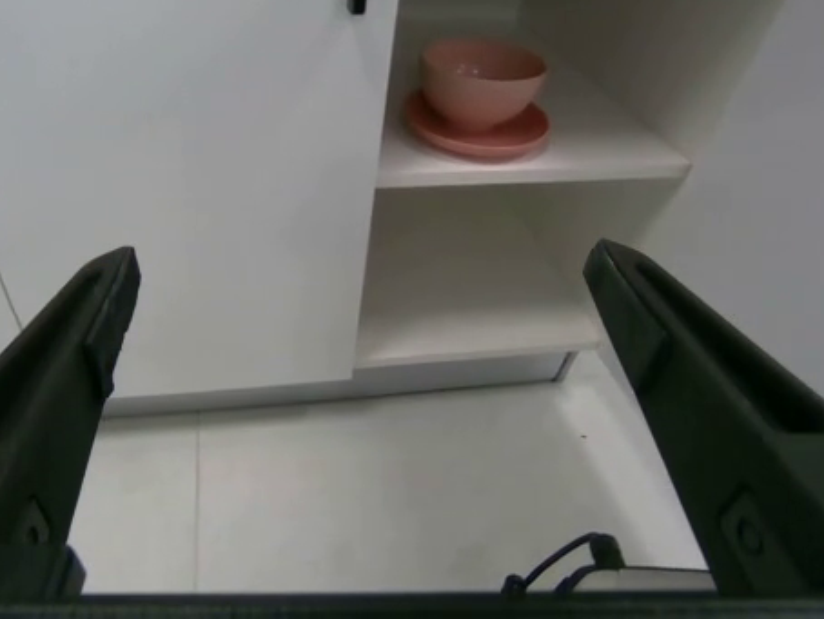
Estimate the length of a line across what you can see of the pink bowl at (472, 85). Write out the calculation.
True size ≈ 12.3 cm
Edge pixels: (423, 85), (539, 85)
Size in the image = 539 - 423 = 116 px
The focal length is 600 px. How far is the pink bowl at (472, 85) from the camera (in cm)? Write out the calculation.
Depth = focal length × true size / size in the image = 600 × 12.3 / 116 = 63.6 cm
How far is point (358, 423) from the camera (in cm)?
85.7
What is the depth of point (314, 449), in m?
0.82
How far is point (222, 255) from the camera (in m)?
0.62
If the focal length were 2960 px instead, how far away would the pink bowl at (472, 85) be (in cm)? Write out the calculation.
Depth = focal length × true size / size in the image = 2960 × 12.3 / 116 = 313.9 cm
